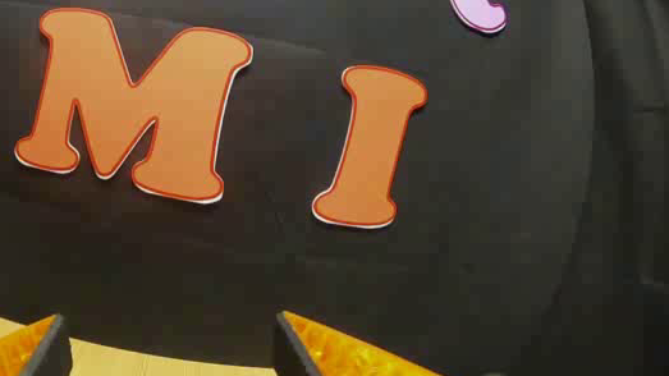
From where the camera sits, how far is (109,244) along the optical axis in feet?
1.80

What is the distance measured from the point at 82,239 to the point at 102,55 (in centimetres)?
32.7

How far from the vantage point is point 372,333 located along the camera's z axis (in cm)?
72.6

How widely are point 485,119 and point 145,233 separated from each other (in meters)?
0.59

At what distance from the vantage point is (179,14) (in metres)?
0.49

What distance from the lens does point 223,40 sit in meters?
0.52

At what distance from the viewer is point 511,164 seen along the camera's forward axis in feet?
2.32

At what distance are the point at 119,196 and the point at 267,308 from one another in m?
0.32

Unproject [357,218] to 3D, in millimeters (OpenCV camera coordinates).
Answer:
(38, 53, 644)

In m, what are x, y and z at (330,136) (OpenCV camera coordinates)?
(-0.004, -0.085, 0.598)

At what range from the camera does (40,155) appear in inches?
18.93

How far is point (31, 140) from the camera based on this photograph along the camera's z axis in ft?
1.54

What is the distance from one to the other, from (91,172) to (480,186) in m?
0.64

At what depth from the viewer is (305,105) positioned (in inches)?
22.66

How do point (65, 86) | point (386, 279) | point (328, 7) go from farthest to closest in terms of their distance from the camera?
point (386, 279) > point (328, 7) > point (65, 86)

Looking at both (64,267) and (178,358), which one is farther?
(178,358)

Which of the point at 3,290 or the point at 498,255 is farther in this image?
the point at 498,255

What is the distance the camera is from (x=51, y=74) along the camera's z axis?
0.46m

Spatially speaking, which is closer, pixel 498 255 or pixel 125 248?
pixel 125 248

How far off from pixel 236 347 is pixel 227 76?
515 mm

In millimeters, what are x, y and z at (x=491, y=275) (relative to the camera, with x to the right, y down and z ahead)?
(330, 196, 760)

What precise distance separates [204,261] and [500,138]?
552mm

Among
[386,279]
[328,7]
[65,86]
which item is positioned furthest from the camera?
[386,279]
